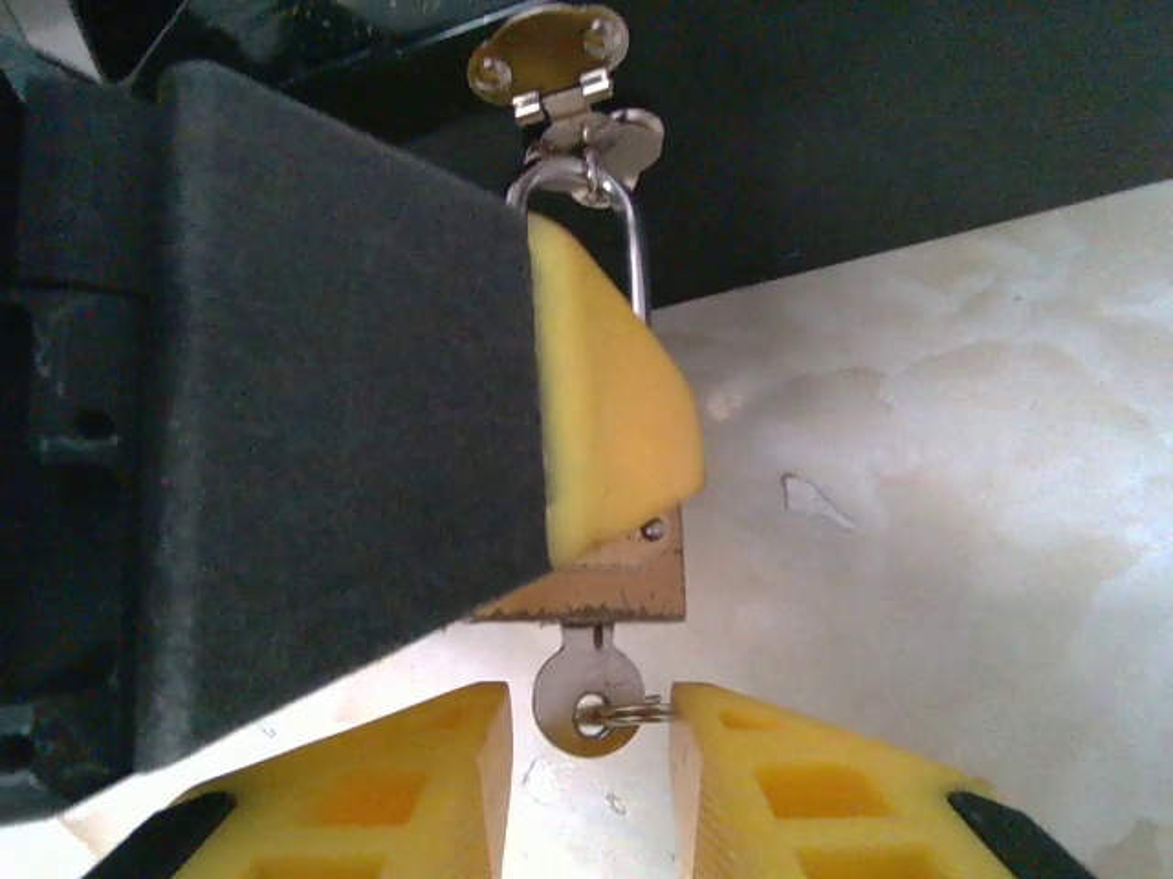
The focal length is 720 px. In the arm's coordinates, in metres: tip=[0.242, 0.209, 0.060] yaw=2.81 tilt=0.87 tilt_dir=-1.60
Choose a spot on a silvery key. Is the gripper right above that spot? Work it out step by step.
Silvery key: pixel (583, 693)
Going straight down, the gripper lands at: (607, 719)
Offset right in the image ≈ -0.003 m
Offset up in the image ≈ 0.003 m
Image right, in the arm's axes = (cos(yaw), sin(yaw)) = (cos(2.81), sin(2.81)) = (-0.946, 0.326)
Image up, in the arm's axes = (-sin(yaw), cos(yaw)) = (-0.326, -0.946)
Move = offset right * image right + offset up * image up = -0.003 * (-0.946, 0.326) + 0.003 * (-0.326, -0.946) = (0.002, -0.004) m
New position = tip + move = (0.242, 0.209) + (0.002, -0.004) = (0.244, 0.205) m
Distance to move = sqrt(0.002^2 + (-0.004)^2) = 0.004 m
Lined up (within 0.02 m)? 0.004 < 0.02, so yes
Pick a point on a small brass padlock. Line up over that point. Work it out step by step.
Small brass padlock: pixel (614, 577)
Going straight down, the gripper lands at: (607, 719)
Offset right in the image ≈ 0.003 m
Offset up in the image ≈ 0.018 m
Image right, in the arm's axes = (cos(yaw), sin(yaw)) = (cos(2.81), sin(2.81)) = (-0.946, 0.326)
Image up, in the arm's axes = (-sin(yaw), cos(yaw)) = (-0.326, -0.946)
Move = offset right * image right + offset up * image up = 0.003 * (-0.946, 0.326) + 0.018 * (-0.326, -0.946) = (-0.009, -0.016) m
New position = tip + move = (0.242, 0.209) + (-0.009, -0.016) = (0.233, 0.193) m
Distance to move = sqrt((-0.009)^2 + (-0.016)^2) = 0.018 m
Lined up before moving (within 0.02 m)? 0.018 < 0.02, so yes
